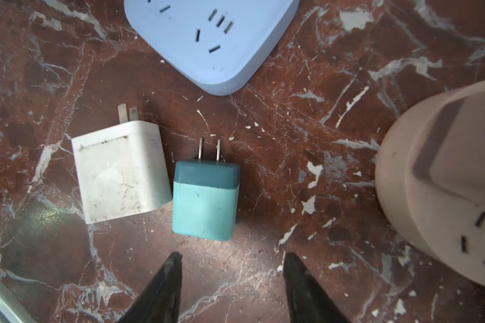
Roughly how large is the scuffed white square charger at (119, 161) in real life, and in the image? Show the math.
Real size ~ 5.6 cm
Opposite edges: (113, 126), (129, 215)
Apparent size = sqrt((129 - 113)**2 + (215 - 126)**2) = 90 px
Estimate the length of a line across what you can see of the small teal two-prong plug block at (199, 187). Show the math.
Real size ~ 4.2 cm
Opposite edges: (173, 184), (238, 193)
Apparent size = sqrt((238 - 173)**2 + (193 - 184)**2) = 66 px
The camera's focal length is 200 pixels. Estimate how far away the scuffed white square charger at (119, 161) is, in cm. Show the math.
Distance from the camera = focal length * real size / apparent size = 200 * 5.6 / 90 = 12.4 cm
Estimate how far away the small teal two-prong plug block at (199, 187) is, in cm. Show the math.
Distance from the camera = focal length * real size / apparent size = 200 * 4.2 / 66 = 12.7 cm
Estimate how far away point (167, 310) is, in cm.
7.5
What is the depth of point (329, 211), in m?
0.138
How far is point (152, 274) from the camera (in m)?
0.158
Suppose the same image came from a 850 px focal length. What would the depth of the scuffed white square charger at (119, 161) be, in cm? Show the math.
Distance from the camera = focal length * real size / apparent size = 850 * 5.6 / 90 = 52.9 cm
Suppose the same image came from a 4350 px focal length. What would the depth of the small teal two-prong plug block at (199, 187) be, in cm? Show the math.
Distance from the camera = focal length * real size / apparent size = 4350 * 4.2 / 66 = 276.8 cm
